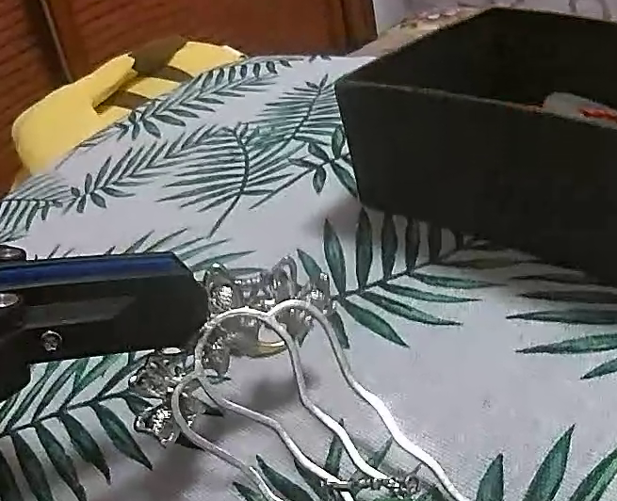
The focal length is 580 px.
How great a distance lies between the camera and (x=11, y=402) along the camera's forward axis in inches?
7.78

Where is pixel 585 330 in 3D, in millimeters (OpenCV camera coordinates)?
(83, 22, 160)

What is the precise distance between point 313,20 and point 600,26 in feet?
3.82

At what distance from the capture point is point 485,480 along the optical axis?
128 mm

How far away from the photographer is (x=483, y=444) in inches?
5.39

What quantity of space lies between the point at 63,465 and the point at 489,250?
0.16 m

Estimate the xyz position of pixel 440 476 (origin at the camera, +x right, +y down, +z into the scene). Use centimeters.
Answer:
(3.2, 5.5, 13.2)

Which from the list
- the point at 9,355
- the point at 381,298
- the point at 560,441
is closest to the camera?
the point at 9,355

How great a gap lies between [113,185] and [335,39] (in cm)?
116.9

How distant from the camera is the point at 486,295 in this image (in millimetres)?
182

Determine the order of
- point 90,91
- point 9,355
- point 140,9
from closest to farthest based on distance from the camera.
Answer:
point 9,355
point 90,91
point 140,9

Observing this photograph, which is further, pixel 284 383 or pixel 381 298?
pixel 381 298

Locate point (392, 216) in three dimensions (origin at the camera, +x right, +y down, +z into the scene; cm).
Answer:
(3.3, -1.4, 23.2)

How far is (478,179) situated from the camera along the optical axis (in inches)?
7.49

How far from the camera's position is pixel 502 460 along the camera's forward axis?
13.2 cm

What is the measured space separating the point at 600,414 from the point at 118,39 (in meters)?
0.99

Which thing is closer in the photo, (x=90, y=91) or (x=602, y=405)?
(x=602, y=405)

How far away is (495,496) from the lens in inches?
4.88

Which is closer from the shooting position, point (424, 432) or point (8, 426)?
point (424, 432)

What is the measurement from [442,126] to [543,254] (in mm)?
56

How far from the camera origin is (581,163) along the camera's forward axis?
0.16 m

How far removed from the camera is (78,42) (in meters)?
0.88

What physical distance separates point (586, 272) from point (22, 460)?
201 millimetres
